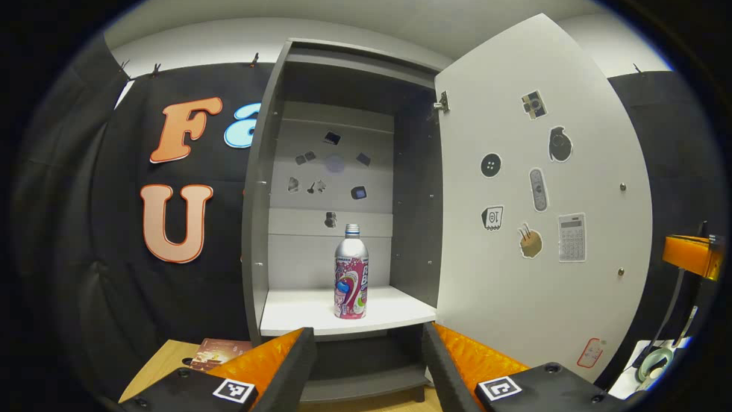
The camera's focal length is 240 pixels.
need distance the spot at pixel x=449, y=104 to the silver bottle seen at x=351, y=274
Roughly 17.8 in.
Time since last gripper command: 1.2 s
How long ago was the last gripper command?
The last gripper command was 1.2 s ago.
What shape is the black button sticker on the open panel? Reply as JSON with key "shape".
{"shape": "round"}
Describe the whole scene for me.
A tall grey cabinet stands open with a pink and silver bottle on its white shelf, and stickers cover the back panel and the inside of the door. Black fabric hangs on the wall on both sides, with large cut-out letters on the left. Two gripper fingers with orange pads and square markers reach in from the bottom.
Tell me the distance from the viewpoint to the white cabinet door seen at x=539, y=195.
Roughly 10.0 in.
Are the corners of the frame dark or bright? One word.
Dark
